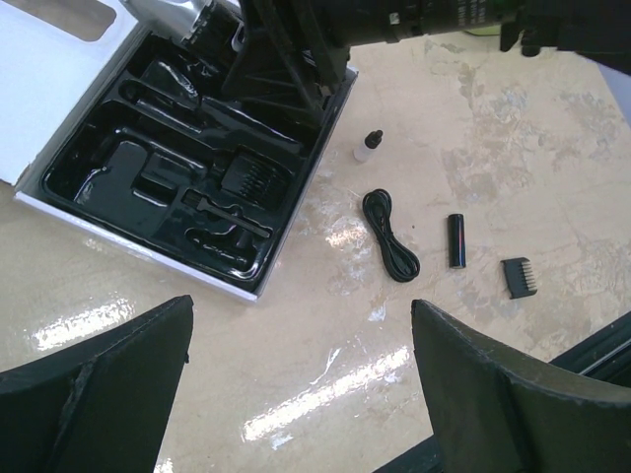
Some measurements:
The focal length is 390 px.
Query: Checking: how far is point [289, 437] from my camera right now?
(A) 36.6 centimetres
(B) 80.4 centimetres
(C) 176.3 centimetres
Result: A
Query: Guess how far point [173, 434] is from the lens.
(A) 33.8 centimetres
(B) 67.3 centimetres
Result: A
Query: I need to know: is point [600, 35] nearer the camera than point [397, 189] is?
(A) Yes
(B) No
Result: A
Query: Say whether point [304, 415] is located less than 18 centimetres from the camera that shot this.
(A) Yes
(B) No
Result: B
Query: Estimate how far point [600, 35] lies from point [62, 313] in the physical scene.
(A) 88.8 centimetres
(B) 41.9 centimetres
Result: B
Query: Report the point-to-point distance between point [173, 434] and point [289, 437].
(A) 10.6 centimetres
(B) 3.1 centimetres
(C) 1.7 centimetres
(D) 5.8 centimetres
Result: A
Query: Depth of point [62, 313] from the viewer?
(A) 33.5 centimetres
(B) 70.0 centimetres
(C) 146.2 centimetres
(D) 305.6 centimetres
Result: A
